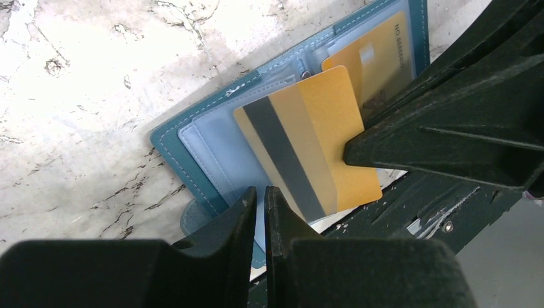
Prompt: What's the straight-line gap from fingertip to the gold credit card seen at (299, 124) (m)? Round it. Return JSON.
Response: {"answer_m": 0.04}

